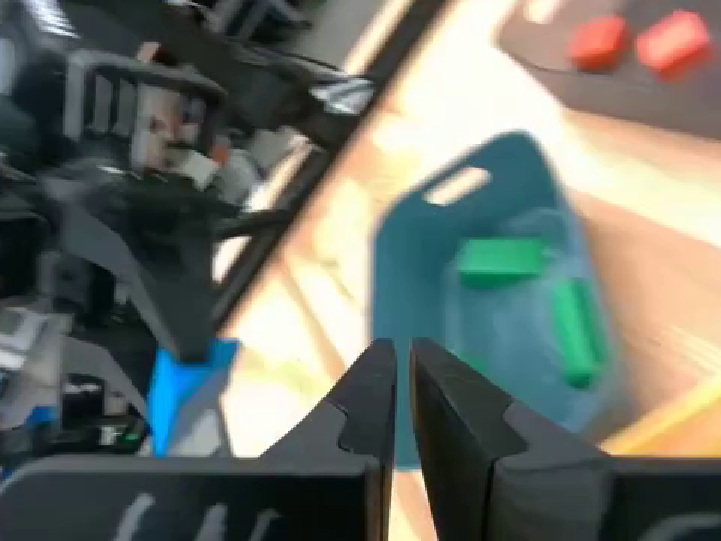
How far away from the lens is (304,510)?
0.116 ft

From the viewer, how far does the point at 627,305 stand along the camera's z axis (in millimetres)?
287

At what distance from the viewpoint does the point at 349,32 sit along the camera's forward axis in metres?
2.90

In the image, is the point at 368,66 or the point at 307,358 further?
the point at 368,66

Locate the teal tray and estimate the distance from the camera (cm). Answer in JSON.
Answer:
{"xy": [499, 286], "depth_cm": 36.1}

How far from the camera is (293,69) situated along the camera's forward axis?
0.61 meters

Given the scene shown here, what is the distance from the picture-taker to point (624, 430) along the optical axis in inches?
9.58

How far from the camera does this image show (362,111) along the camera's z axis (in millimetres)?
634

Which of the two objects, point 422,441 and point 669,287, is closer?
point 422,441

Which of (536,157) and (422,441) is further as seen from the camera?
(536,157)

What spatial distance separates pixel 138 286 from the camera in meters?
0.17

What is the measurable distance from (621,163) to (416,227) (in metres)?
0.14

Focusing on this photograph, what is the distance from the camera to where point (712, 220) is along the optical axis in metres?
0.27

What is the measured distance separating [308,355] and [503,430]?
0.46 meters

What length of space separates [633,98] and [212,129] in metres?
0.25

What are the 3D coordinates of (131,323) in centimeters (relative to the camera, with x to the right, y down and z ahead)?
(-10.7, 2.5, 22.5)

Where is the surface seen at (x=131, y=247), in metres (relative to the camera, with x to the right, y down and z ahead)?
(-0.086, -0.009, 0.179)

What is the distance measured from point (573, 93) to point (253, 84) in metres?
0.38
